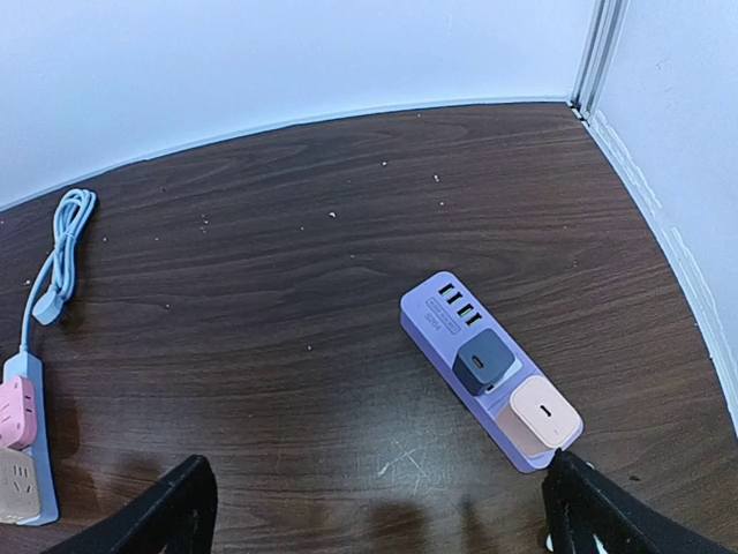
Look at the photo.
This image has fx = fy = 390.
For the dark blue charger at <484, 358> and the peach charger at <544, 416>, whose distance to the camera is larger? Answer: the dark blue charger
Could you estimate how far the purple strip at <444, 312> is from the camera (inches)? Answer: about 10.9 in
How distant is the purple strip at <444, 312> from the dark blue charger at <484, 358> (inches)? Answer: about 2.4 in
Can you tell if the spot at pixel <272, 283> is closer to the camera than the spot at pixel <81, 125>? Reply YES or NO. Answer: YES
What's the camera depth reading for the spot at pixel <322, 261> (inches)? Answer: about 13.6 in
